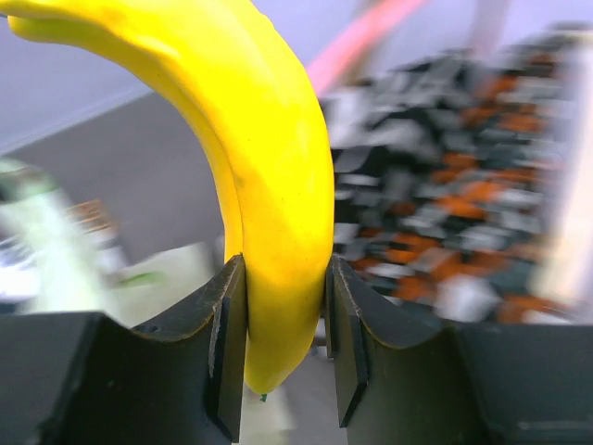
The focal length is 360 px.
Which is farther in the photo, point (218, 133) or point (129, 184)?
point (129, 184)

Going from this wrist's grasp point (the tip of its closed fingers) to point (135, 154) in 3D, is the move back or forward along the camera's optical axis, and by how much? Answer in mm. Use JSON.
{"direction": "forward", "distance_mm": 551}

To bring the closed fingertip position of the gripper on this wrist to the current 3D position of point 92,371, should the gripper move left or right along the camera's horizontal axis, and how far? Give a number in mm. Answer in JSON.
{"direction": "left", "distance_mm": 19}

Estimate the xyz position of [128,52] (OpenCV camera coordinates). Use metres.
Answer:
(-0.053, -0.053, 0.113)

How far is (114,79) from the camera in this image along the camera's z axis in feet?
2.457

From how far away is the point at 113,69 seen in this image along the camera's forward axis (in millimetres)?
733

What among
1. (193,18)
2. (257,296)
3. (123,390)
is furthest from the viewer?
(257,296)

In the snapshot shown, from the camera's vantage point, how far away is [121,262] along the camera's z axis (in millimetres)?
565

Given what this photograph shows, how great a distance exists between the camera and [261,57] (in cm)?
10.4

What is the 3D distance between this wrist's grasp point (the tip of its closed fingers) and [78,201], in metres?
0.605

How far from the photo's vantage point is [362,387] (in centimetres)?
7.8

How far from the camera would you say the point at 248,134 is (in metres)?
0.109

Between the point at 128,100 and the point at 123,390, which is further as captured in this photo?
the point at 128,100

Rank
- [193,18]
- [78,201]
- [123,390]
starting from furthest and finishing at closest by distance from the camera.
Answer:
[78,201], [193,18], [123,390]

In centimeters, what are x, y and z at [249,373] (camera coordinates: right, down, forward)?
(-2.0, 6.4, 15.2)

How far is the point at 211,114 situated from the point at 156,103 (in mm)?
768

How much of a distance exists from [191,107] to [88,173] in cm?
63.7

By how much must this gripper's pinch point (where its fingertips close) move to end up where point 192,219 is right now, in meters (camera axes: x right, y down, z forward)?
(-0.187, -0.023, 0.501)

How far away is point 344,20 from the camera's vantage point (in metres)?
0.591

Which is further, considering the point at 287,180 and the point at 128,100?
the point at 128,100

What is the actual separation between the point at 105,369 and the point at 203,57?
88mm

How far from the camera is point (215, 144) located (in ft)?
0.414

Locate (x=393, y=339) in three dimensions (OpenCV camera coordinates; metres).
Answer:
(0.018, 0.022, 0.068)

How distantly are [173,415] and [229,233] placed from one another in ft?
0.305

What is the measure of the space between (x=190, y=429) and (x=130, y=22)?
0.336ft

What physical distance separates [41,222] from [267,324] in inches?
10.82

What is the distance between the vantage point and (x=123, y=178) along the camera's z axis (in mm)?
664
